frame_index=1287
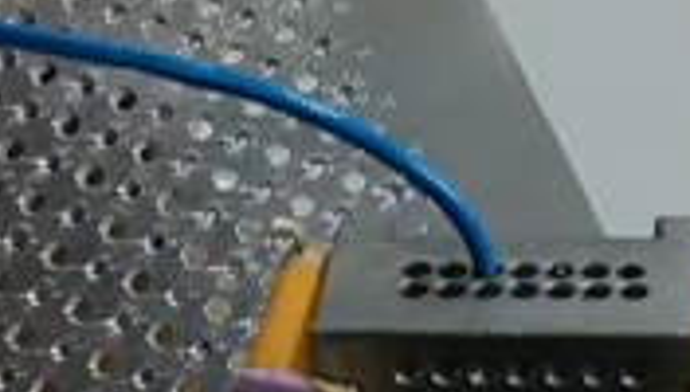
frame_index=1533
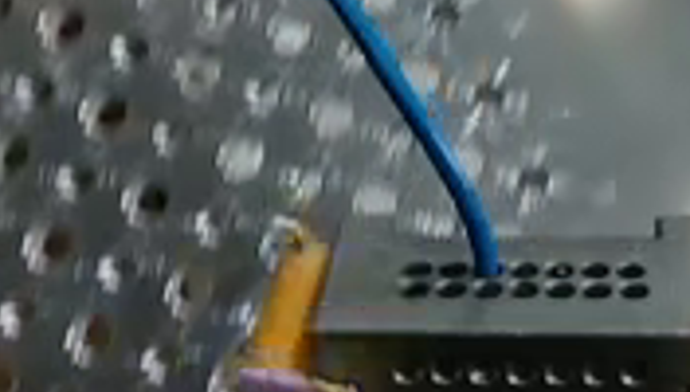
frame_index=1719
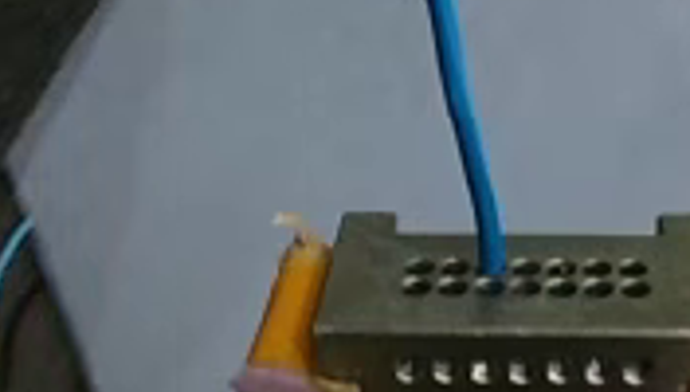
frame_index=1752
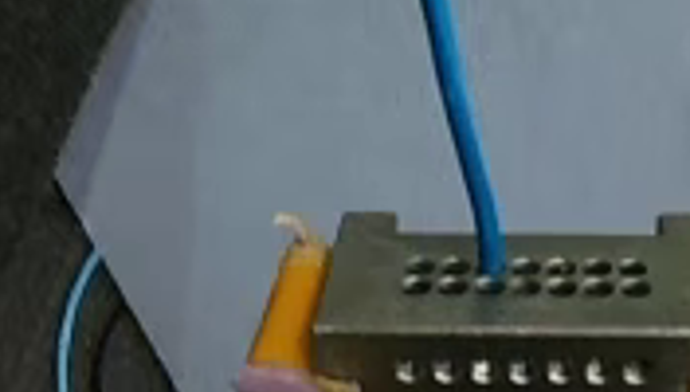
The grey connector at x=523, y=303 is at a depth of 0.113 m.
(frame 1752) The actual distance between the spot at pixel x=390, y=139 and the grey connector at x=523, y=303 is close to 0.530 m.
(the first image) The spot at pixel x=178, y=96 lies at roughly 0.425 m from the camera.
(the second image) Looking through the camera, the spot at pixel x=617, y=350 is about 0.109 m away.
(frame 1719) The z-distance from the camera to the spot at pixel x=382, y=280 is 0.119 m.
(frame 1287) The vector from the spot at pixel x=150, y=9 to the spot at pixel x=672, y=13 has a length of 0.772 m.
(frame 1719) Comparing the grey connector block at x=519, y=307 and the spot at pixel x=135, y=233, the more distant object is the spot at pixel x=135, y=233.
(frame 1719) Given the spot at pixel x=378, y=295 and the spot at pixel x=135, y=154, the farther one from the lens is the spot at pixel x=135, y=154.
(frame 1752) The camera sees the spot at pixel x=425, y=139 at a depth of 0.636 m.
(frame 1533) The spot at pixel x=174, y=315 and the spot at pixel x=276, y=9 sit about 0.064 m from each other.
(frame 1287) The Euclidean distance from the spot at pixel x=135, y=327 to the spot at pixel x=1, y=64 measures 0.103 m.
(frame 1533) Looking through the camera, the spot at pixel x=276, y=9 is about 0.244 m away.
